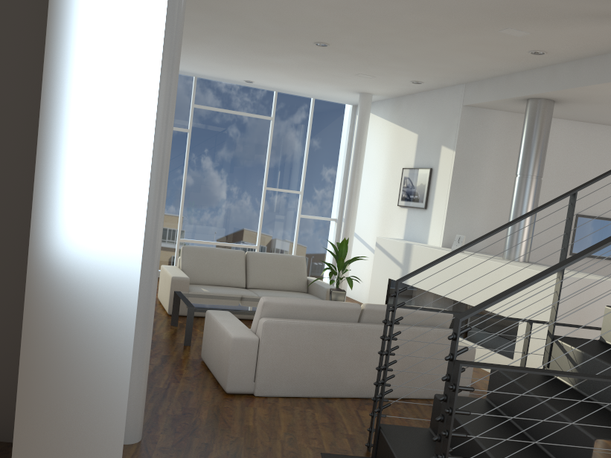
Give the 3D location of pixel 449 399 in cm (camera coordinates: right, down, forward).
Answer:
(45, 54, 205)

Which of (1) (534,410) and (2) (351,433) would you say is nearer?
(1) (534,410)

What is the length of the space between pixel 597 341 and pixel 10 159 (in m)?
2.65

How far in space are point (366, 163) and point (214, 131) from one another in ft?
6.17

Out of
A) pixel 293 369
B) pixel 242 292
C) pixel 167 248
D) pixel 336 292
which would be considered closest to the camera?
pixel 293 369

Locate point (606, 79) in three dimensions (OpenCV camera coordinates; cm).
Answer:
(209, -103, 469)

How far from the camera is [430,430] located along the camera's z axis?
9.82ft

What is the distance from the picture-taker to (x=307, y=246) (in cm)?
857

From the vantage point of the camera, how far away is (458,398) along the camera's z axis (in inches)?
118

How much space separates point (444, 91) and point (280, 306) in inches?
147

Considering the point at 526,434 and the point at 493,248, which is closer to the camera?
the point at 526,434

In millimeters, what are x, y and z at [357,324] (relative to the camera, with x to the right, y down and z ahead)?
(308, 567, 3885)

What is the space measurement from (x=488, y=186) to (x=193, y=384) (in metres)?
3.79

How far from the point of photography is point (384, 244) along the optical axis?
22.4 ft

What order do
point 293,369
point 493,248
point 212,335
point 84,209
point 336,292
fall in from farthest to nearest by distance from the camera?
point 493,248 > point 336,292 > point 212,335 > point 293,369 > point 84,209

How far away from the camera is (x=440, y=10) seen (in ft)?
13.8

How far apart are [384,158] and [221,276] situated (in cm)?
256

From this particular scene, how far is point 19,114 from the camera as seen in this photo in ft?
8.54

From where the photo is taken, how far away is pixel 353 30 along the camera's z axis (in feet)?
16.1

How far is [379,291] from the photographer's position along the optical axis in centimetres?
683

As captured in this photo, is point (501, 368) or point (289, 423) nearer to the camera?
point (501, 368)

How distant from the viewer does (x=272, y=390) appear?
3.72 meters

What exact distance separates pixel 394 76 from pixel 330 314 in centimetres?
329
